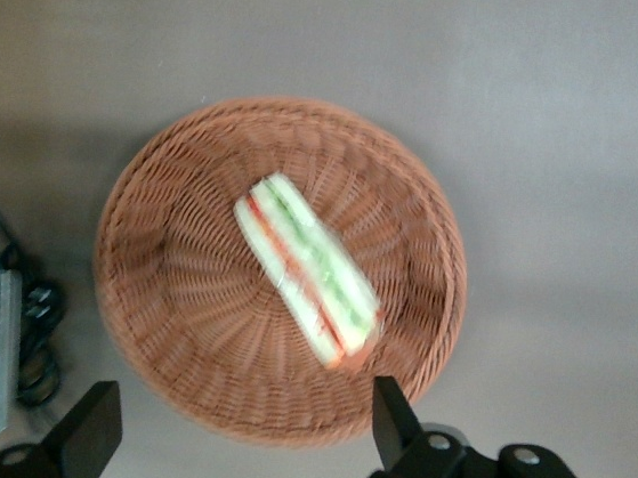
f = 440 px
Depth to the basket @ <171, 300>, please. Round it.
40cm

From where this photo was taken, how far away is the sandwich @ <307, 270>? Round it.
29cm

camera to the point at <288, 33> distance pls
Round it.
35cm

Depth estimate for the point at <586, 118>, please. Round it.
35cm

Estimate how far from the lens the point at <147, 71> is. Round it.
36cm

